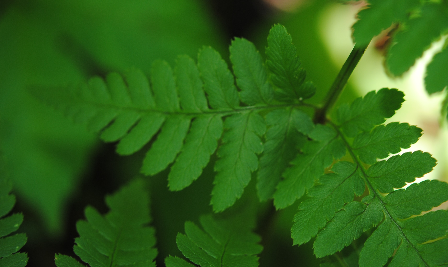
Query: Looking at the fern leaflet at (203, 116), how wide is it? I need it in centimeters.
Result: 4.6 cm
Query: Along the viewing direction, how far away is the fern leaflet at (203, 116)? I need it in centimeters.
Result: 10.6 cm
